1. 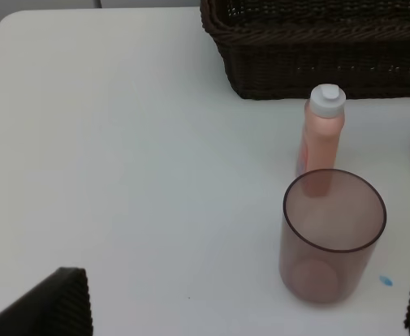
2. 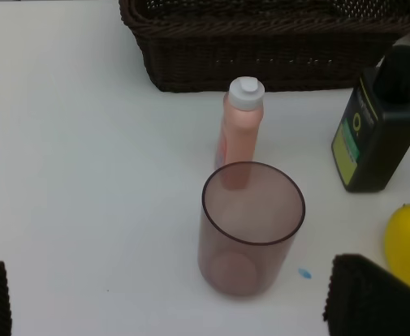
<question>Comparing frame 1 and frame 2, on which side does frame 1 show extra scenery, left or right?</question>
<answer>left</answer>
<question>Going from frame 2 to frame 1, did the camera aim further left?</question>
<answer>yes</answer>
